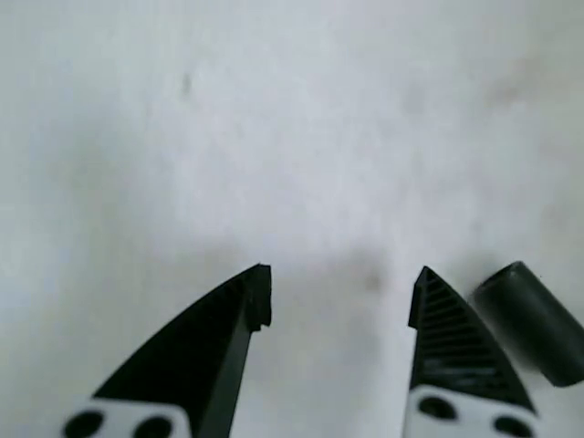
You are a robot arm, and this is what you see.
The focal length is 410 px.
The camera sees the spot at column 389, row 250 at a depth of 14.5 centimeters.
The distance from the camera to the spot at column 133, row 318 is 15.2 centimeters.
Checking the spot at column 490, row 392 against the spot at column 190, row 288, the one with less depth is the spot at column 490, row 392.
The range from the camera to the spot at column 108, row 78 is 17.7 centimeters.
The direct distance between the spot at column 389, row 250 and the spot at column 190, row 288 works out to 7.3 centimeters.
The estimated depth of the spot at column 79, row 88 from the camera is 17.8 centimeters.
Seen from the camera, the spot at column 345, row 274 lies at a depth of 14.5 centimeters.
